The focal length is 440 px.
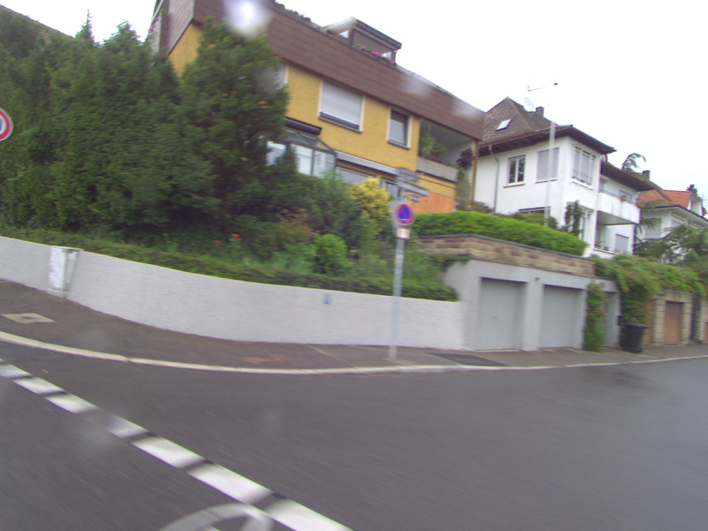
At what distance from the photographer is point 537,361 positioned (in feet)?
37.5

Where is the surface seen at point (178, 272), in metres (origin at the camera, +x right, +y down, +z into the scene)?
(-3.23, 0.12, 8.07)

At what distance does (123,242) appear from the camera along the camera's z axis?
10218mm

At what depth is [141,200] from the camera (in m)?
8.86

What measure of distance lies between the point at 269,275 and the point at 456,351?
18.1 ft

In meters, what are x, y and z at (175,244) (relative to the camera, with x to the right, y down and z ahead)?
(-3.49, -0.40, 8.59)

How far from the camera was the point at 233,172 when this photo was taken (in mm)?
9194

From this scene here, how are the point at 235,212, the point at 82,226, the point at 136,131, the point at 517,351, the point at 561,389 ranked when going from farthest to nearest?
the point at 517,351
the point at 82,226
the point at 235,212
the point at 136,131
the point at 561,389

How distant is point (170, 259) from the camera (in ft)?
27.6

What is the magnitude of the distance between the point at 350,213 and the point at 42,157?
7.86 meters

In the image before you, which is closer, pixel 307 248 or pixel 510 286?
pixel 307 248

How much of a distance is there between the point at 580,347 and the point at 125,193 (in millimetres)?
14991

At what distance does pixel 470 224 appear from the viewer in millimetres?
12363

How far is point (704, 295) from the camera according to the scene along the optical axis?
21569mm

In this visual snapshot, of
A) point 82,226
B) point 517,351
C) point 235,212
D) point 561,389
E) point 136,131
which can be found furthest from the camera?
point 517,351

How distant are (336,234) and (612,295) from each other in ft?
40.4

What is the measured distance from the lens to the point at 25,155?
1114 cm

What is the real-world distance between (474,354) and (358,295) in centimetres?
378

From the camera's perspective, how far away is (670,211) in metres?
39.1

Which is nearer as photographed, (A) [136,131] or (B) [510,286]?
(A) [136,131]

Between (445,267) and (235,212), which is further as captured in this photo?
(445,267)

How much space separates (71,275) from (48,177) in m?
3.33

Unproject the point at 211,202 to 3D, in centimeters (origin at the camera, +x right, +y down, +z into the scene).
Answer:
(-282, -120, 873)
